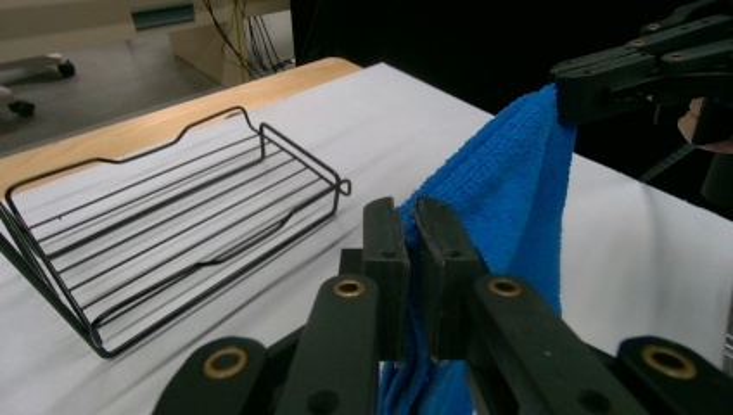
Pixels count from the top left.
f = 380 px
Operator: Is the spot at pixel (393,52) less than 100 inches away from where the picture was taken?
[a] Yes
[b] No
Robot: [a]
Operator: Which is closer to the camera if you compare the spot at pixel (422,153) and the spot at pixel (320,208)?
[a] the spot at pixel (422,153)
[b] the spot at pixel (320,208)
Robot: [b]
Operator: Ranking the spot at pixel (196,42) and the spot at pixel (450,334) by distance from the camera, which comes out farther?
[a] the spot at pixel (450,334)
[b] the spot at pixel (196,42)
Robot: [b]
